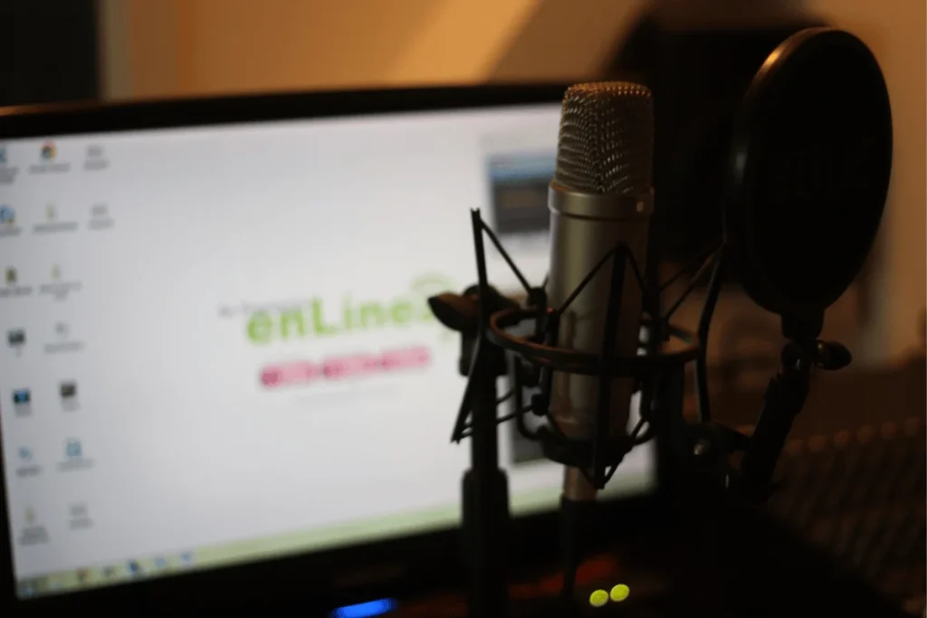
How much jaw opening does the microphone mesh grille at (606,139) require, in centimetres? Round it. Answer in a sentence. Side to side, the width of the microphone mesh grille at (606,139) is about 5 cm.
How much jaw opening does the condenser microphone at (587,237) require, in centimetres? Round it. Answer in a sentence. Side to side, the width of the condenser microphone at (587,237) is about 5 cm.
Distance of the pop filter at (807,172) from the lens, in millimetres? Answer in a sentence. From the viewpoint of this photo, the pop filter at (807,172) is 699 mm away.
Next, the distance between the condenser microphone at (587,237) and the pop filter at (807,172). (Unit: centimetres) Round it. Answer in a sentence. A straight line from the condenser microphone at (587,237) to the pop filter at (807,172) would be 11 cm long.
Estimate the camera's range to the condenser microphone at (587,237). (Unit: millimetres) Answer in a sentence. From where the picture was taken, the condenser microphone at (587,237) is about 720 mm away.
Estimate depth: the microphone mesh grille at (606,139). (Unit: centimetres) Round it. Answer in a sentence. Relative to the camera, the microphone mesh grille at (606,139) sits at a depth of 73 cm.
